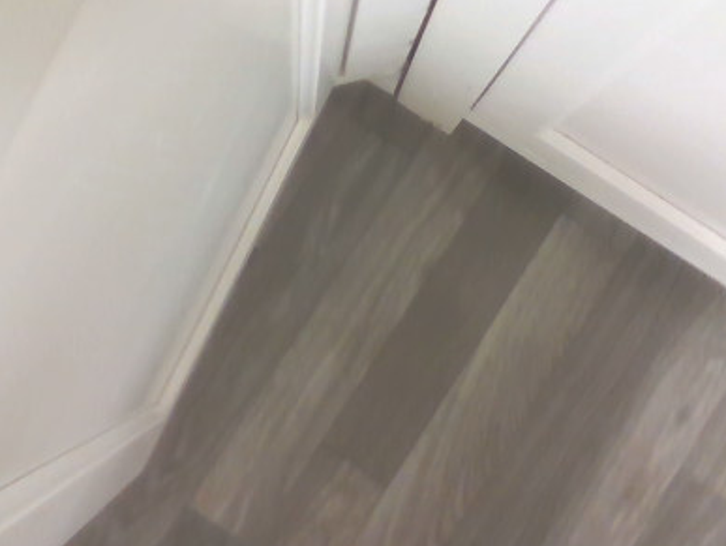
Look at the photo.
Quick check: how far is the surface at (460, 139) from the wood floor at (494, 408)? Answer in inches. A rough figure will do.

9 in

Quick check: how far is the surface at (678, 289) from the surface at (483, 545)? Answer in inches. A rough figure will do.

10 in

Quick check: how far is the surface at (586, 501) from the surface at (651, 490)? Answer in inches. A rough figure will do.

2 in

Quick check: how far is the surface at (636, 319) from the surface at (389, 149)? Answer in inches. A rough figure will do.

10 in

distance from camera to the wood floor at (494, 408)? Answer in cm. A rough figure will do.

93 cm

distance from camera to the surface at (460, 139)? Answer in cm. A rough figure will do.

94 cm

